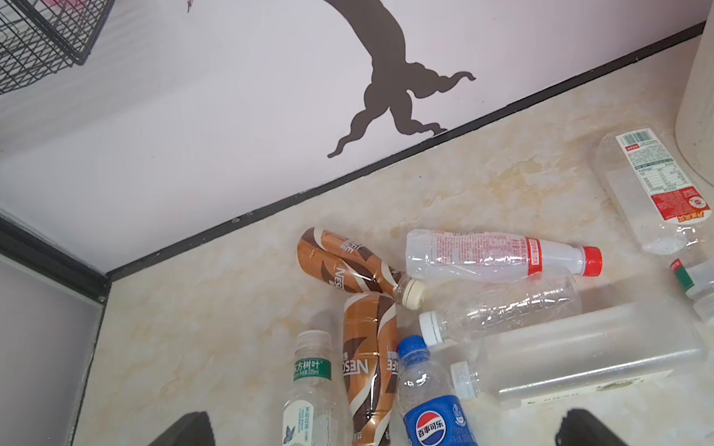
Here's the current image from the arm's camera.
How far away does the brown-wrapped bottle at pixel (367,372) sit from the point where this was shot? Approximately 14.1 in
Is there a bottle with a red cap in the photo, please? Yes, there is a bottle with a red cap.
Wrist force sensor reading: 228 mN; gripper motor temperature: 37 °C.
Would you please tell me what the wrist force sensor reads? The wrist force sensor reads 228 mN.
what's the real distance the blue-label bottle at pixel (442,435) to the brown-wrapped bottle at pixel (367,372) Approximately 3.4 in
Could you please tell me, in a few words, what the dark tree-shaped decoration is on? On the white wall.
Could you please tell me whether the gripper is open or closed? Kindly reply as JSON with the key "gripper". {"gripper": "open"}
